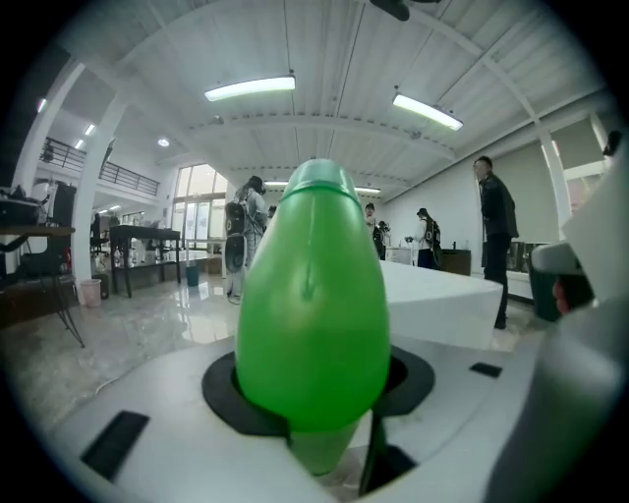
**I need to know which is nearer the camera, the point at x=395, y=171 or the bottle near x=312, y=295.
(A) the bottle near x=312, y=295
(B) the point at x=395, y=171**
(A) the bottle near x=312, y=295

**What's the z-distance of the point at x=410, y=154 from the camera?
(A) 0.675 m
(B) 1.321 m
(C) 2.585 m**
(C) 2.585 m

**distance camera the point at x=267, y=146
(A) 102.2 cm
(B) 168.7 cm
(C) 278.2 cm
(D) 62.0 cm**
(C) 278.2 cm

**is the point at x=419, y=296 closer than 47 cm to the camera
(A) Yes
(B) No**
(A) Yes

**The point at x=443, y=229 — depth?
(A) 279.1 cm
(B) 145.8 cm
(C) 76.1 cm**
(A) 279.1 cm

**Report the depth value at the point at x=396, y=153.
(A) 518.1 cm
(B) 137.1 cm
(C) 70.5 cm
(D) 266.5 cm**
(D) 266.5 cm

